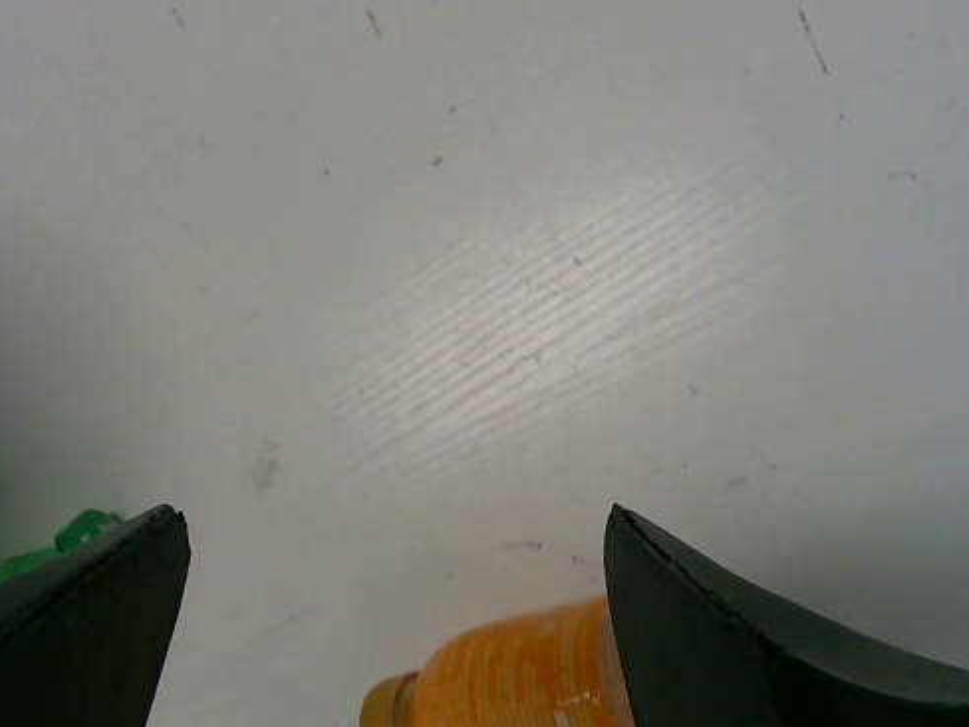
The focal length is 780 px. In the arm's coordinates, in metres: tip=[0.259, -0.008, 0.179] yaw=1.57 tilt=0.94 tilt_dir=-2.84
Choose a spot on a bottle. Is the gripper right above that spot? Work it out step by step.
Bottle: at (517, 712)
Spot straight below the gripper: (575, 483)
Gap right in the image ~ -0.004 m
Gap up in the image ~ -0.069 m
Image right, in the arm's axes = (cos(yaw), sin(yaw)) = (cos(1.57), sin(1.57)) = (0.001, 1.000)
Image up, in the arm's axes = (-sin(yaw), cos(yaw)) = (-1.000, 0.001)
Move = gap right * image right + gap up * image up = -0.004 * (0.001, 1.000) + (-0.069) * (-1.000, 0.001) = (0.069, -0.004) m
New position = tip + move = (0.259, -0.008) + (0.069, -0.004) = (0.328, -0.012) m
Length of the move = sqrt(0.069**2 + (-0.004)**2) = 0.069 m
Lined up (within 0.02 m)? 0.069 >= 0.02, so no
